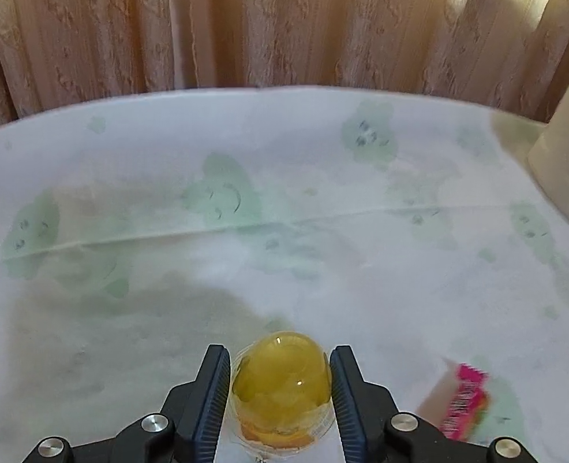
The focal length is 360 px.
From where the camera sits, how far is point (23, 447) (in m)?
0.104

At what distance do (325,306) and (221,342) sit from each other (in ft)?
0.174

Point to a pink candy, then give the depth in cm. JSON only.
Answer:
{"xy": [464, 401], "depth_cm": 13.0}

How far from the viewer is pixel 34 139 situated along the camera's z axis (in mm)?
197

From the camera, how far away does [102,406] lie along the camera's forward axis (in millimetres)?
125

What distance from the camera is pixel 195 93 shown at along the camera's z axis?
225 millimetres

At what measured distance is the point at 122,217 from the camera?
191 millimetres

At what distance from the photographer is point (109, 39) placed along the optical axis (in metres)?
0.508

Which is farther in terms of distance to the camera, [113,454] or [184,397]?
[184,397]

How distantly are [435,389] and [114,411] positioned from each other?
0.146 metres

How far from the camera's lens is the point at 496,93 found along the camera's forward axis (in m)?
0.817

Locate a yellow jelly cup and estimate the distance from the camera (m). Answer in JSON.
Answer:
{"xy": [283, 384], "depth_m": 0.101}

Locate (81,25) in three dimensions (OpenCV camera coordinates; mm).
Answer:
(-392, -415, 530)

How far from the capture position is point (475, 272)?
19.2 cm

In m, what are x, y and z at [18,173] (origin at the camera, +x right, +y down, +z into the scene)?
(-0.184, -0.045, 0.195)

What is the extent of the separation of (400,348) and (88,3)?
643 millimetres

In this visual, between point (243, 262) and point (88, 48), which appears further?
point (88, 48)

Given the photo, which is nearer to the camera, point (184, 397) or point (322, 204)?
point (184, 397)

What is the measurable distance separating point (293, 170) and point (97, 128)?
5.35 inches
